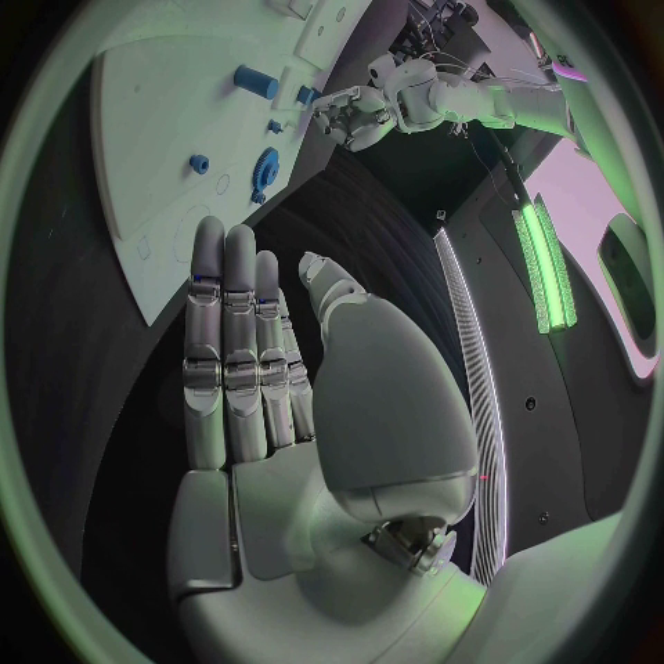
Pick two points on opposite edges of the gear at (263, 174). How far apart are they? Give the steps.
Real size ~ 8.1 cm
Edge pixels: (251, 200), (275, 150)
Size in the image = sqrt((275 - 251)**2 + (200 - 150)**2) = 55 px
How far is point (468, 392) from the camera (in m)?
1.378
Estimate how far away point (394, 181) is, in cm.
223.9
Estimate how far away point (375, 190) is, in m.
1.828
